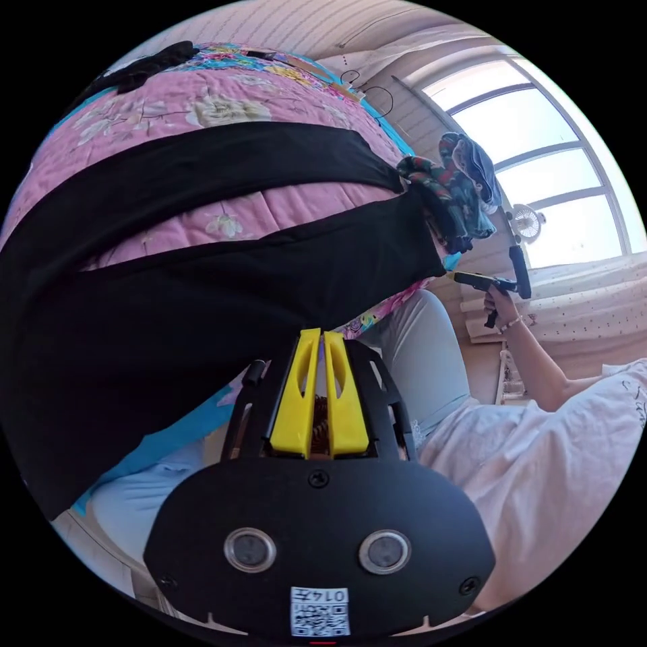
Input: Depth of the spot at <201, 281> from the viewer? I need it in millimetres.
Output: 153 millimetres
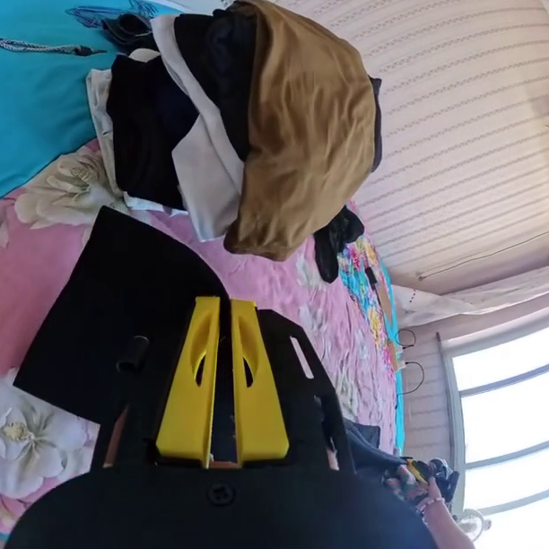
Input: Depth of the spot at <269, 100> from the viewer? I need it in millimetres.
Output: 197 millimetres
